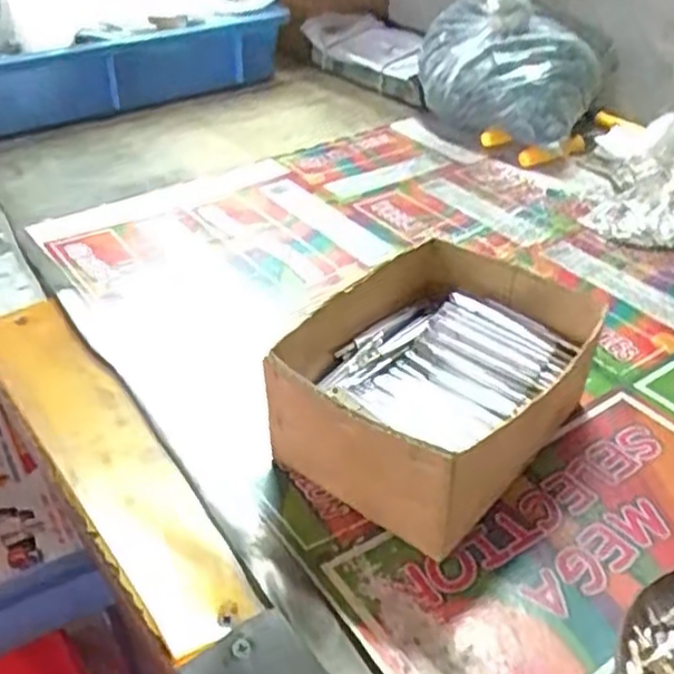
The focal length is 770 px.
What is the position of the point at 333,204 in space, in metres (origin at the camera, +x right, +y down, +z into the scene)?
(-0.003, -0.109, 0.637)

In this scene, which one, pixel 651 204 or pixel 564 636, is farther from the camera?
pixel 651 204

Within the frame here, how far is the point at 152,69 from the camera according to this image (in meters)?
0.769

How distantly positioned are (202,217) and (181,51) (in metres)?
0.250

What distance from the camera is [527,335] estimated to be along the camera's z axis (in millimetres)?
433

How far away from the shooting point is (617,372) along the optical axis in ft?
1.541

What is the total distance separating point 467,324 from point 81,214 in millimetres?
352

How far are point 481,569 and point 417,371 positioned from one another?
114mm

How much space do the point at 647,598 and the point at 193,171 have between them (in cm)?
52.4

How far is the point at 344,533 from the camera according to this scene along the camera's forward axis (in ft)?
1.230

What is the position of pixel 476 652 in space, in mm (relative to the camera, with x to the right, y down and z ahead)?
(58, 131, 325)

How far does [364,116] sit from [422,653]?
57.7cm

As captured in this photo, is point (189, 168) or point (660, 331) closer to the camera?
point (660, 331)

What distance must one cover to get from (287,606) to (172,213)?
372 millimetres

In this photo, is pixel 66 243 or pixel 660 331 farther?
pixel 66 243

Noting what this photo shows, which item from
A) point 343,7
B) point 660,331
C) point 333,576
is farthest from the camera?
point 343,7

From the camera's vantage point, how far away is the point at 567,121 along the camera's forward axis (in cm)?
67.5

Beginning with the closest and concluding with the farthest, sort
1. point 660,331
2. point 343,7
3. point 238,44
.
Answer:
point 660,331, point 238,44, point 343,7

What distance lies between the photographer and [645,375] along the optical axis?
0.470 m

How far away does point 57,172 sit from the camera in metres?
0.705

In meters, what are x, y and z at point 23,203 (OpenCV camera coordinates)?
(-0.290, -0.124, 0.708)

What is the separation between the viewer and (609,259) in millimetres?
569

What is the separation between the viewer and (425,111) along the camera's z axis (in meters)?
0.789
